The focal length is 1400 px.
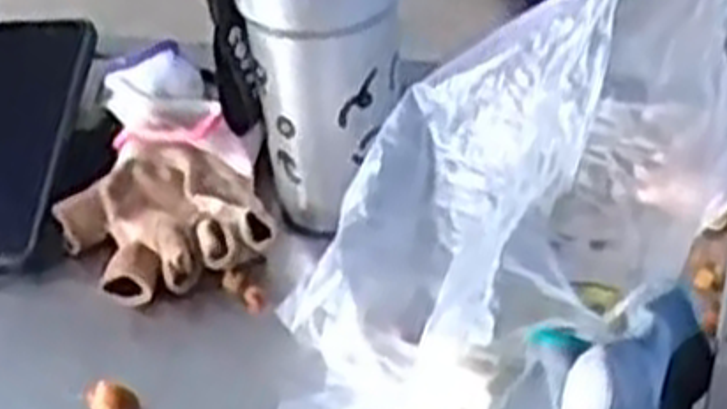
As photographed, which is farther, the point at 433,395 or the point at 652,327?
the point at 433,395

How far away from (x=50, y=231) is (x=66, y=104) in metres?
0.080

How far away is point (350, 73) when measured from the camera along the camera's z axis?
26.71 inches

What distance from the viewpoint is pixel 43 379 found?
679mm

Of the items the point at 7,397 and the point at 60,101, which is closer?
the point at 7,397

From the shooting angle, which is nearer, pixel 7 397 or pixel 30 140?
pixel 7 397

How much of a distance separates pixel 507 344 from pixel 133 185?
251 mm

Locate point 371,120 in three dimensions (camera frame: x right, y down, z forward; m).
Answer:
(0.004, -0.042, 0.700)

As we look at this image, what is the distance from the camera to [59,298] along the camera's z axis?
2.361 feet

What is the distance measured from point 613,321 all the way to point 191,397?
0.196 metres

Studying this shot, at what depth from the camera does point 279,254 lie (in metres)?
0.757

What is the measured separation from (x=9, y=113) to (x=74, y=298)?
134 mm

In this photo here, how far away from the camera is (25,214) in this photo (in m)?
0.748

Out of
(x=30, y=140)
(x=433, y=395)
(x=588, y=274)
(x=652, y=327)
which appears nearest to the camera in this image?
(x=652, y=327)

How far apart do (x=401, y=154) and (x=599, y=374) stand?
20.9 cm

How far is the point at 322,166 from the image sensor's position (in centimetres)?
71.4

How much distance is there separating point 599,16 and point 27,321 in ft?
1.058

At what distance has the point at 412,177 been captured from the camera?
2.199 feet

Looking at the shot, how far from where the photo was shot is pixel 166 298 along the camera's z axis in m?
0.704

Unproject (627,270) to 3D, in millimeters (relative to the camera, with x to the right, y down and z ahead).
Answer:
(132, 33, 697)

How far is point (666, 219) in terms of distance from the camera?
0.709 m

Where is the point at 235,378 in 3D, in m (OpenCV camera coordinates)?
(-0.060, 0.081, 0.652)

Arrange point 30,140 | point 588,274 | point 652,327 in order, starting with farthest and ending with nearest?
point 30,140
point 588,274
point 652,327
